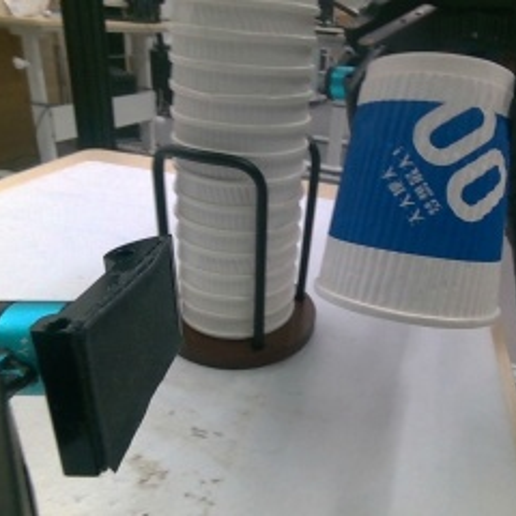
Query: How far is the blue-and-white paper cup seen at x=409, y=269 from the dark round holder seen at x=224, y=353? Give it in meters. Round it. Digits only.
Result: 0.16
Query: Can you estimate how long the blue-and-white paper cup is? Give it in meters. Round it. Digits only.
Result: 0.09
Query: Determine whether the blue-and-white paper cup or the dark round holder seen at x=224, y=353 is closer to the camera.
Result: blue-and-white paper cup
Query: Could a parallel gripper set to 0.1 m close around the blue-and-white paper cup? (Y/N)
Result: Y
